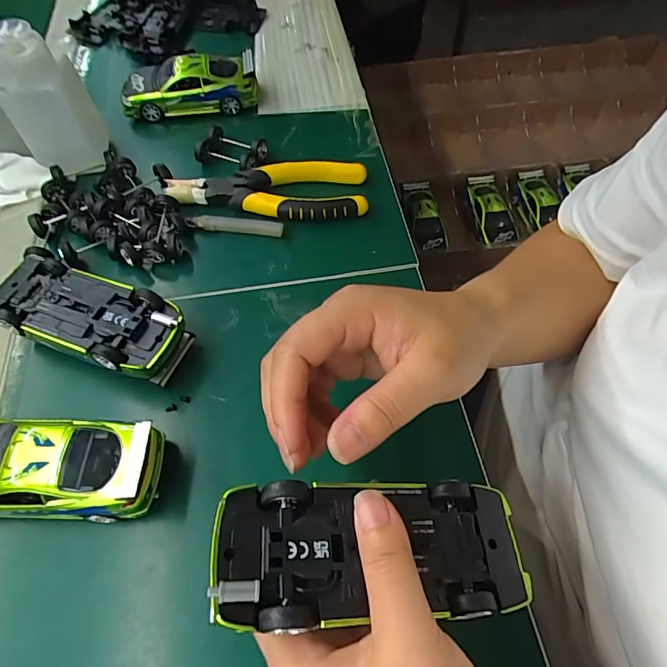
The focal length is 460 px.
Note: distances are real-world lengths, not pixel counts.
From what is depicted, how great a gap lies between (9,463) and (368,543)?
19.4cm

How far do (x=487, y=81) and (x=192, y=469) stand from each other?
0.884 metres

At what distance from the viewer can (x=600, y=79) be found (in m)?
0.862

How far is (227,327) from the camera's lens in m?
0.329

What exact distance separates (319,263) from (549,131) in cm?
64.6

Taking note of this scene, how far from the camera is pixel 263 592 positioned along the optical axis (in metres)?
0.171

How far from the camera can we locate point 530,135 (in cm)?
78.6

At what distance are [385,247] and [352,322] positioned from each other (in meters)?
0.176

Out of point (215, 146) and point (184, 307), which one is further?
point (215, 146)

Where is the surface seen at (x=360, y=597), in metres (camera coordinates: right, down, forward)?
(0.010, 0.101, 0.175)

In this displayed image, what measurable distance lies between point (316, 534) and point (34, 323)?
22.6 centimetres

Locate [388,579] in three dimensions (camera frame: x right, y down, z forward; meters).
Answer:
(0.020, 0.088, 0.164)

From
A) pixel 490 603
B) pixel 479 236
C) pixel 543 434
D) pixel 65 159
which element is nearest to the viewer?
pixel 490 603

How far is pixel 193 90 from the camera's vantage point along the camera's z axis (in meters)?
0.419

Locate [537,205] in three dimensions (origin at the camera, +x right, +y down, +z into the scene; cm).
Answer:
(29.2, -18.3, 65.7)

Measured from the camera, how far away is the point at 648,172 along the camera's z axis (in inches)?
10.18

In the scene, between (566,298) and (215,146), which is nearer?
(566,298)

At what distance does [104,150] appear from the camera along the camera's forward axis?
397 millimetres

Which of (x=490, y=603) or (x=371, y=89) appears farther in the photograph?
(x=371, y=89)

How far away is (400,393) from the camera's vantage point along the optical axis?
0.188m

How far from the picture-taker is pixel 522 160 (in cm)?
80.4

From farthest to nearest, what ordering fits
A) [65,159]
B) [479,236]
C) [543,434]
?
[479,236] > [65,159] > [543,434]

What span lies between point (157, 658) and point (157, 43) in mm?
542
